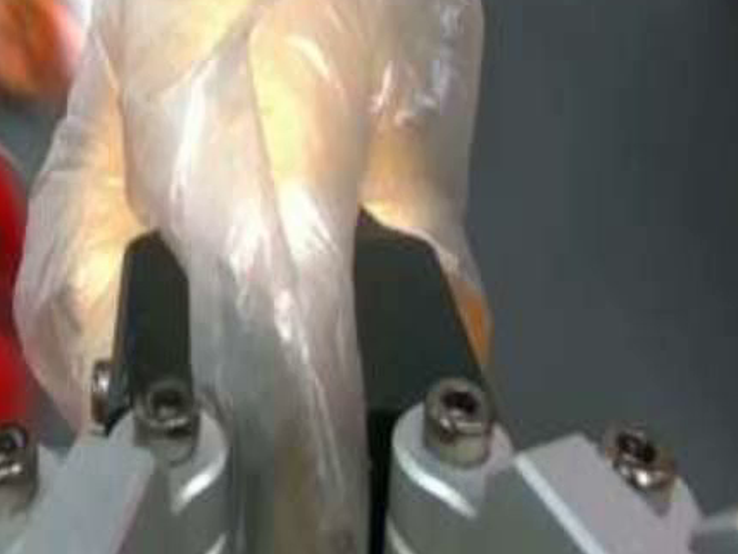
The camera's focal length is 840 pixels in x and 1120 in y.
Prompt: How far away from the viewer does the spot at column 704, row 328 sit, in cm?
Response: 23.3 cm

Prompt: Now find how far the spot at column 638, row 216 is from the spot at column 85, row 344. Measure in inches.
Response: 7.2 in

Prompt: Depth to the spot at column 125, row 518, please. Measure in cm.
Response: 7.3 cm

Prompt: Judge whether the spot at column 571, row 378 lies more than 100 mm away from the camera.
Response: yep

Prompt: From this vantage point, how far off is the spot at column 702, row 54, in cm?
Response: 30.8 cm

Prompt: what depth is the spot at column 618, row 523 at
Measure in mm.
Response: 79 mm

